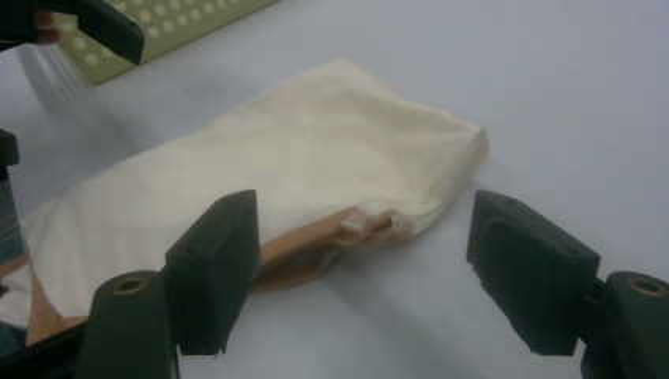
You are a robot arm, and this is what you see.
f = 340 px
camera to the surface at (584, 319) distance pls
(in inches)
2.6
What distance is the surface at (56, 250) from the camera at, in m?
0.170
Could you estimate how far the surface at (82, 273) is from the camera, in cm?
16.3
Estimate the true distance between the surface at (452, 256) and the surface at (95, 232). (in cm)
17.8
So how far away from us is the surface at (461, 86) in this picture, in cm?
24.3
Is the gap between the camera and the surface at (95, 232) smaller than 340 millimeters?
Yes.
